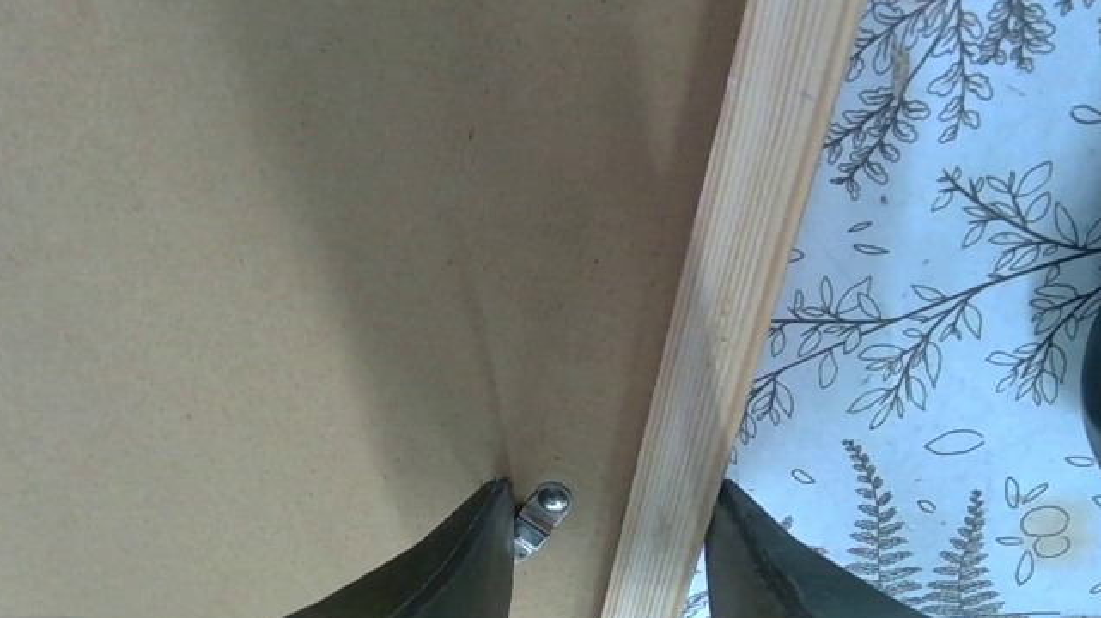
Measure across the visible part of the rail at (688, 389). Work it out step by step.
Physical span ~ 1.6 cm
Edge pixels: (656, 381), (744, 404)
Span in pixels = sqrt((744 - 656)**2 + (404 - 381)**2) = 91 px
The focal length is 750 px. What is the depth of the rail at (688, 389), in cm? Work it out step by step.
Depth = focal length * physical span / span in pixels = 750 * 1.6 / 91 = 13.2 cm
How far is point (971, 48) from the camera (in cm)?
11.3
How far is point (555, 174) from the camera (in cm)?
12.5
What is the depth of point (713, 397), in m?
0.133
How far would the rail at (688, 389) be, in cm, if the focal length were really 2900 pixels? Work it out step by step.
Depth = focal length * physical span / span in pixels = 2900 * 1.6 / 91 = 51.0 cm
